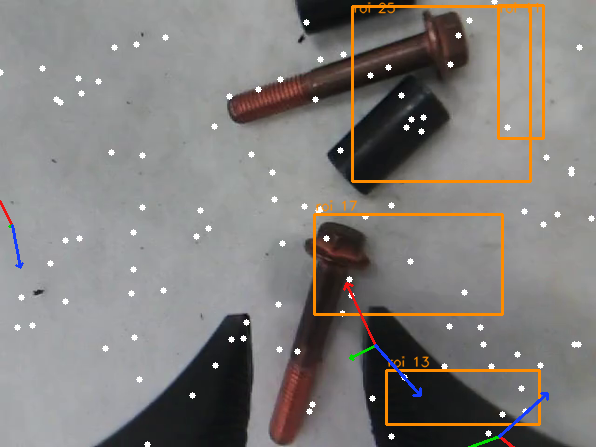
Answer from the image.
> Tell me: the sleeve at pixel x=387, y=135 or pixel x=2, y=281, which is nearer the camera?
The sleeve at pixel x=387, y=135 is the nearer one.
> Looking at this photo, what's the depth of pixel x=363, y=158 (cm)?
About 13.1 cm.
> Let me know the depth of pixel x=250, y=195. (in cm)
The camera is 15.2 cm from pixel x=250, y=195.
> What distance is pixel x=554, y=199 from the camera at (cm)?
Depth: 13.5 cm.
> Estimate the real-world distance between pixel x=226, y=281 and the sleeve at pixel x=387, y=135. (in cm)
Approximately 7.2 cm.
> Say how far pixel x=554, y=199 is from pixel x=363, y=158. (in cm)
Close to 5.8 cm.
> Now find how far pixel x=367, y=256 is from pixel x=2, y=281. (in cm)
roughly 13.5 cm
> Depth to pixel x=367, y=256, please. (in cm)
Roughly 14.6 cm.
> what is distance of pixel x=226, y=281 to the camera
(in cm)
Somewhere near 15.6 cm.
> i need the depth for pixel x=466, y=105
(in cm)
Close to 13.7 cm.
